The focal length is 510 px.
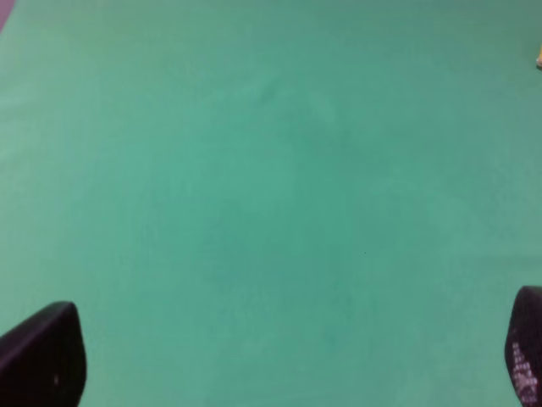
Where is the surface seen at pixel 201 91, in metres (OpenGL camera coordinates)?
(-0.062, 0.098, -0.467)

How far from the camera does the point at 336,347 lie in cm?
35.2

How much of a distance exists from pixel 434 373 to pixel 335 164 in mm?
179

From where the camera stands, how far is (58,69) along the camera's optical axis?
46.7cm

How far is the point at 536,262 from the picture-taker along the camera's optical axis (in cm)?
39.8

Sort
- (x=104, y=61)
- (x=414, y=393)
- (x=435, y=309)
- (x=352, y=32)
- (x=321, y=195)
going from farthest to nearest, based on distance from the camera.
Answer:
(x=352, y=32)
(x=104, y=61)
(x=321, y=195)
(x=435, y=309)
(x=414, y=393)

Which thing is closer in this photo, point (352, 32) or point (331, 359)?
point (331, 359)

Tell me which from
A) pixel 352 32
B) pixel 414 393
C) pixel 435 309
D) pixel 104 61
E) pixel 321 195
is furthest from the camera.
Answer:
pixel 352 32

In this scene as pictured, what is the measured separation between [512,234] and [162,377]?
28.5 cm

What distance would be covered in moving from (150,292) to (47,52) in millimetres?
261

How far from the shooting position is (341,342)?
1.159 feet

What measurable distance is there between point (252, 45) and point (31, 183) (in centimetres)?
24.0

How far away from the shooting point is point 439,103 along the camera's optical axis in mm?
482

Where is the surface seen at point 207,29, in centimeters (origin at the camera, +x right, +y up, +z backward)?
(-6.2, 16.9, -51.2)

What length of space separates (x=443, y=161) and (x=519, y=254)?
9.7cm

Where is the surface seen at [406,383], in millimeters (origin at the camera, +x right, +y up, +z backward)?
(90, -120, -342)

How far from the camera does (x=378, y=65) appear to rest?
503 millimetres

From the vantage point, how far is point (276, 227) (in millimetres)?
398

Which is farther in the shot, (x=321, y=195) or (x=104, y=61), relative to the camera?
(x=104, y=61)

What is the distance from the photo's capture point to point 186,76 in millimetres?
475

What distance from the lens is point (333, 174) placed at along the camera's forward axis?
1.408ft

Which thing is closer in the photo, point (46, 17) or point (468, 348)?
point (468, 348)

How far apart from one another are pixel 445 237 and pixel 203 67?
0.26 metres
